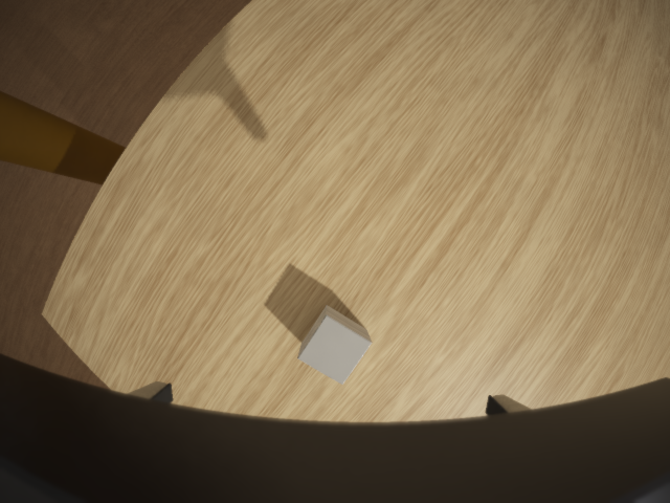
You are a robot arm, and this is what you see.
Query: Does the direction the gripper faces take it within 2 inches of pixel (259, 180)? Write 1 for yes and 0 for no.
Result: 0
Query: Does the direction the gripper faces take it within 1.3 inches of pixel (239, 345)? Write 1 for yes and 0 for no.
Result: 0
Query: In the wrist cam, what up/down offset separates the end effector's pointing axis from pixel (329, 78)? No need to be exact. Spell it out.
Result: Seven inches up.
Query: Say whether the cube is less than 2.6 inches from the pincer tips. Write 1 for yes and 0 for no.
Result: 0
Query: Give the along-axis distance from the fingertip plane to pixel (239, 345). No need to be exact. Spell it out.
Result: Five inches.
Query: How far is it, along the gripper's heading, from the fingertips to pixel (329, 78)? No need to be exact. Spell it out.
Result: Five inches.
